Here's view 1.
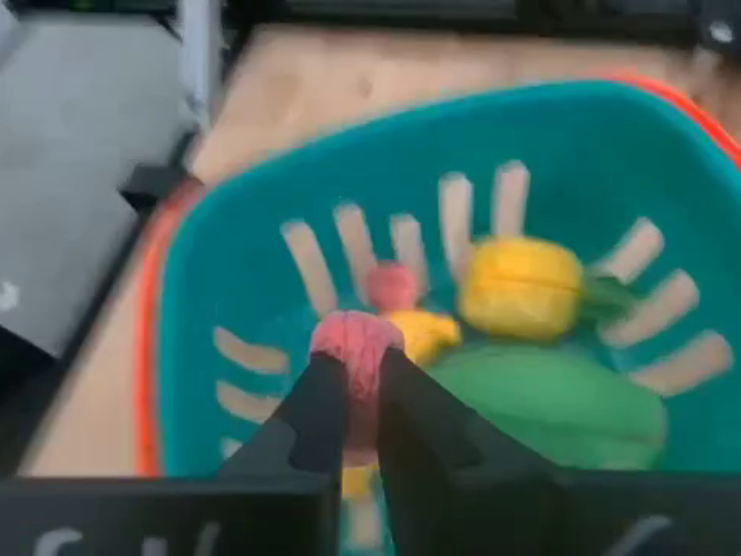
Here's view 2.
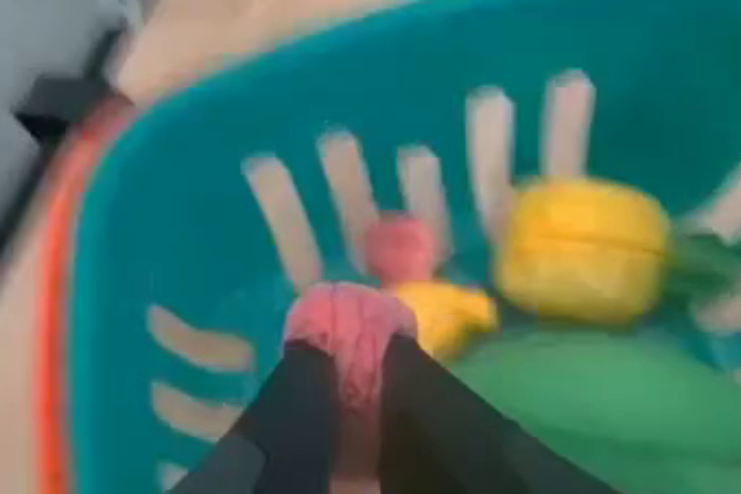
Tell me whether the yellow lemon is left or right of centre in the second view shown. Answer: right
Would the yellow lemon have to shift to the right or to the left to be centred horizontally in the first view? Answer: left
